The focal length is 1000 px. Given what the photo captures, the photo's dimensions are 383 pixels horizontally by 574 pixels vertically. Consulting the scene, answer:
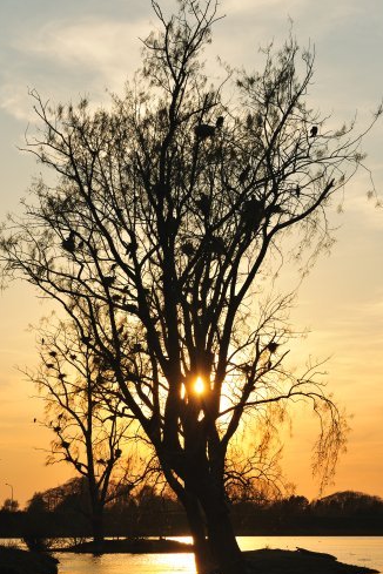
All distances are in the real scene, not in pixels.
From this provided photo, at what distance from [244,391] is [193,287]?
4388 mm

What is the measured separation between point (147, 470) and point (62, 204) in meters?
10.9

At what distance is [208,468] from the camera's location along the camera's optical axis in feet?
107

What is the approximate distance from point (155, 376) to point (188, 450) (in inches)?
204

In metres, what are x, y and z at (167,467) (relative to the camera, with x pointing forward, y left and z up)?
(38.77, 0.93, -7.01)

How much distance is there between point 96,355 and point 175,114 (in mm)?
8138

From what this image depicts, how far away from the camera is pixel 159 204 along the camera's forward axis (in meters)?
30.9

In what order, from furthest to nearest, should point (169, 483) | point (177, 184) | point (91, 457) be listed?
point (91, 457), point (169, 483), point (177, 184)

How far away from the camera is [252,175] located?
107ft

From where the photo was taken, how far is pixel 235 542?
33595mm

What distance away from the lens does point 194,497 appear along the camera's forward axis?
3960 cm

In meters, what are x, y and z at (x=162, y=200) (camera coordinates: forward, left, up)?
(30.79, 0.88, 2.67)

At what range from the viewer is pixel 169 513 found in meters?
38.9

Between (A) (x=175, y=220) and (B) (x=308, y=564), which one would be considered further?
(B) (x=308, y=564)

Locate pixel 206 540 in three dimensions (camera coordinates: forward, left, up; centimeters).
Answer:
(4109, -60, -1042)

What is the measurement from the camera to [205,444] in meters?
31.3

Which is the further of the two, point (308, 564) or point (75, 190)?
point (308, 564)

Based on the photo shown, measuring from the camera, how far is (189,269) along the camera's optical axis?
32317 millimetres

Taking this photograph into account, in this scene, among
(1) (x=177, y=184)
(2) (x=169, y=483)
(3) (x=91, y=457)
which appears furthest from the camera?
(3) (x=91, y=457)

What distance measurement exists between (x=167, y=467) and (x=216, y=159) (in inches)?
506

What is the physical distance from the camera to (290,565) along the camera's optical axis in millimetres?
39225

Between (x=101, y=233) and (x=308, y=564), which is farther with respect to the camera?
(x=308, y=564)

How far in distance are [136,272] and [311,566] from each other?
49.9 ft
